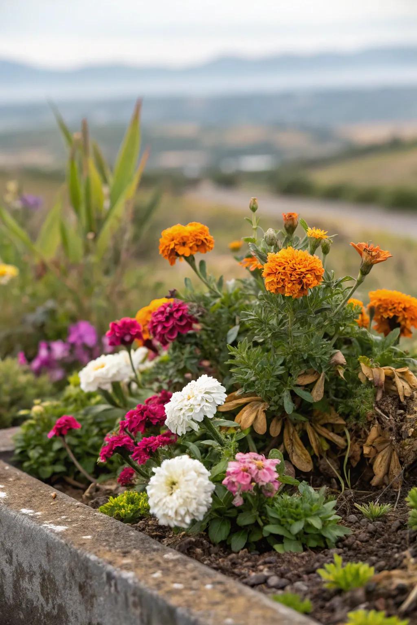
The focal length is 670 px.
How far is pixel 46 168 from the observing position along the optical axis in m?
28.7

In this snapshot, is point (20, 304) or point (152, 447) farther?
point (20, 304)

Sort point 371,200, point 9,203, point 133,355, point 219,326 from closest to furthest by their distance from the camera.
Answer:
point 219,326 < point 133,355 < point 9,203 < point 371,200

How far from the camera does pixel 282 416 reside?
246 cm

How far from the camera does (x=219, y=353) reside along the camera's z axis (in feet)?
8.98

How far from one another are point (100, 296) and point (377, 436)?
2.76 m

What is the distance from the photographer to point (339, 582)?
1661mm

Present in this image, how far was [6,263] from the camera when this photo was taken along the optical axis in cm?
594

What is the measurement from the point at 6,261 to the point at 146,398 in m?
3.44

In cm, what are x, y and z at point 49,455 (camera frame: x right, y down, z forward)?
(-72, 65, 302)

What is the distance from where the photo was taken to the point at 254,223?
245cm

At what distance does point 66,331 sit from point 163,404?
2.30 metres

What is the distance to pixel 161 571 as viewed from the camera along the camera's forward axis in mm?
1748

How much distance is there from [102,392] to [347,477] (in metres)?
1.18

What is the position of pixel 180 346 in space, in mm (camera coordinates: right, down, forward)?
(-116, 138, 2740)

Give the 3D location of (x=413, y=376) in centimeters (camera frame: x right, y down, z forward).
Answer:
(74, 23, 243)

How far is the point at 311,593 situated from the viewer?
1712 mm

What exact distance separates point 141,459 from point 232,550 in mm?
409

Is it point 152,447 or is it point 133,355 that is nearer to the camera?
point 152,447

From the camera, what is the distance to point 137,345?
11.8 feet

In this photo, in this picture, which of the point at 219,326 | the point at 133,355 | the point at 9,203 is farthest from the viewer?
the point at 9,203

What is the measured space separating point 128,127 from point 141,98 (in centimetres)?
96

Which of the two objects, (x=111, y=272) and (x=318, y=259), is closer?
(x=318, y=259)
